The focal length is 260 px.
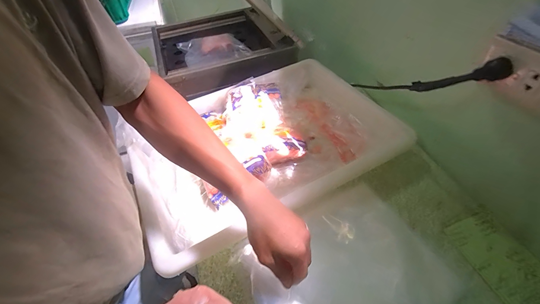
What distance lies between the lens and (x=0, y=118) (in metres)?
0.185

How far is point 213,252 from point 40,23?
14.26 inches

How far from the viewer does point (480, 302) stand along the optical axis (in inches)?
16.59

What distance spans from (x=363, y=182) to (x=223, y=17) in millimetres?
1070

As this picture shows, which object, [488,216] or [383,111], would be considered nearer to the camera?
[488,216]

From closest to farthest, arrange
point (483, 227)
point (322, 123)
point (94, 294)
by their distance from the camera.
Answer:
1. point (94, 294)
2. point (483, 227)
3. point (322, 123)

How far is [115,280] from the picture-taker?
0.318m

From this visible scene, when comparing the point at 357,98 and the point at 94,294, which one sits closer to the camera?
the point at 94,294

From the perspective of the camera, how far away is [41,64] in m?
0.219

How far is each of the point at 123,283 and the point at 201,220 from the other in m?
0.228

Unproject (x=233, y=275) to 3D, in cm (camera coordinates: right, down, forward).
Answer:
(-6.6, 22.7, 47.3)

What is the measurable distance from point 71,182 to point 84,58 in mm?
128

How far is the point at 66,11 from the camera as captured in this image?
240 mm

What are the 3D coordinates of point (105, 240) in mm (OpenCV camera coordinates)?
(-191, 102, 299)

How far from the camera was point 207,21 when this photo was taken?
1231 mm

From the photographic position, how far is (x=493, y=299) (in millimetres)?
425

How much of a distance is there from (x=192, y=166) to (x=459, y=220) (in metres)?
0.527

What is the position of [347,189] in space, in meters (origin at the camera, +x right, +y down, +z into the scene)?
(0.170, 0.082, 0.569)

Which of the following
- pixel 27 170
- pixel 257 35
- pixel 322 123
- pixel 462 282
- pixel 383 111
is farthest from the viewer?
pixel 257 35

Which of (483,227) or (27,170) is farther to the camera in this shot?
(483,227)

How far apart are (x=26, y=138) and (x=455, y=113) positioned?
686 mm

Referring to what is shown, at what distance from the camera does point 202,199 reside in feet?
1.881

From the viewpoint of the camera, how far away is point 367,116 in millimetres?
673
